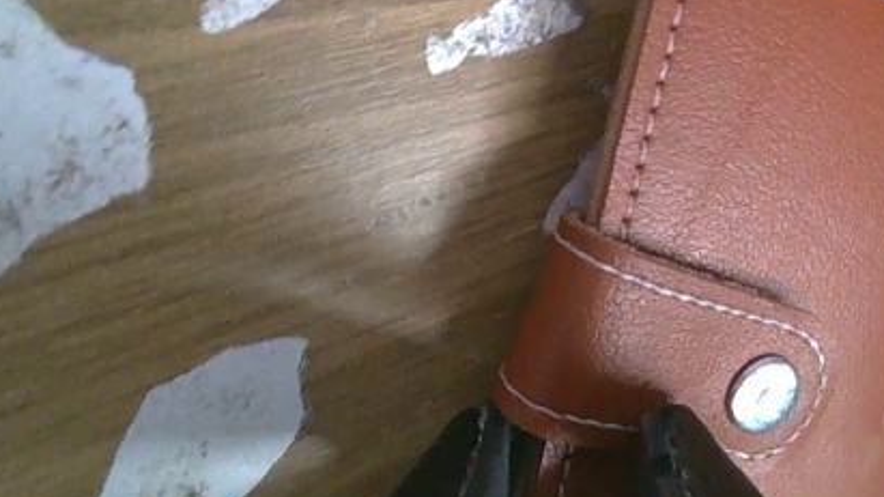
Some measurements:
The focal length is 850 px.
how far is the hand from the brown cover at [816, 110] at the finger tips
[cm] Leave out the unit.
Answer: 4.9
